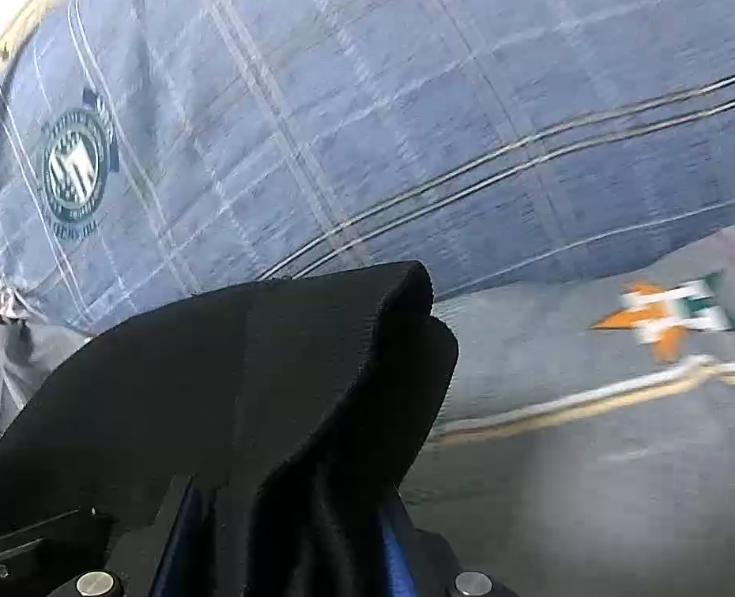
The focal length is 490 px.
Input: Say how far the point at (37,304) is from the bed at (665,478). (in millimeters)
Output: Straight line: 531 millimeters.
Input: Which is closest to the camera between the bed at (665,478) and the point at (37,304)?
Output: The bed at (665,478) is nearer.
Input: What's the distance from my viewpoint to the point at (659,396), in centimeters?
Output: Its depth is about 19.2 centimeters.
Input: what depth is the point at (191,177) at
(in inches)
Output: Its depth is about 13.9 inches.
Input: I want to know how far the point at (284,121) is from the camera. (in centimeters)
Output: 33.1 centimeters.
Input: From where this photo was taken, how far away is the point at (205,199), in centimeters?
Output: It's 36.0 centimeters away.
